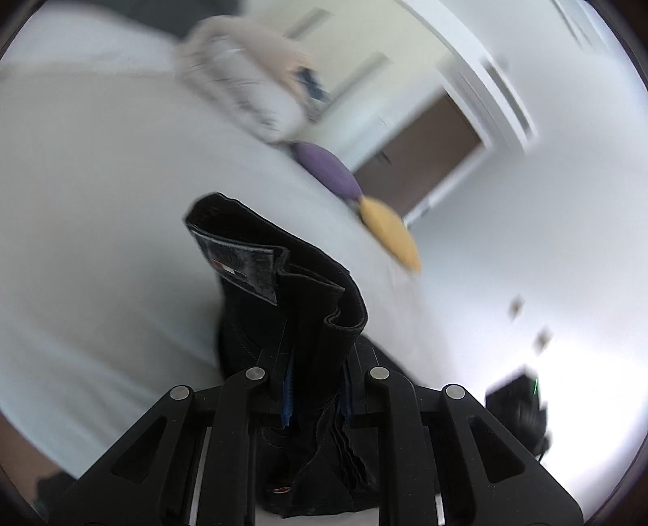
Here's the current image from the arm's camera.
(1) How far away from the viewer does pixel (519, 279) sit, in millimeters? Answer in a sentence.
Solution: The camera is separated from pixel (519, 279) by 1628 mm.
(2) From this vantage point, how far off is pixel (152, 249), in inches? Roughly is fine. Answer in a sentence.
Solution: Looking through the camera, pixel (152, 249) is about 10 in away.
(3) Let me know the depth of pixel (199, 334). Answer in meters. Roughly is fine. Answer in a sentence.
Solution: Pixel (199, 334) has a depth from the camera of 0.23 m.
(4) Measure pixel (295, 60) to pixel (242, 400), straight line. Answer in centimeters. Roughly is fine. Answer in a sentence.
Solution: The distance from pixel (295, 60) to pixel (242, 400) is 108 cm.
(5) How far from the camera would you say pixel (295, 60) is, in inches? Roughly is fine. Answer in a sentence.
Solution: Relative to the camera, pixel (295, 60) sits at a depth of 30 in.
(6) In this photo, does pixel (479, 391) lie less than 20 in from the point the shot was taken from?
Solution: No
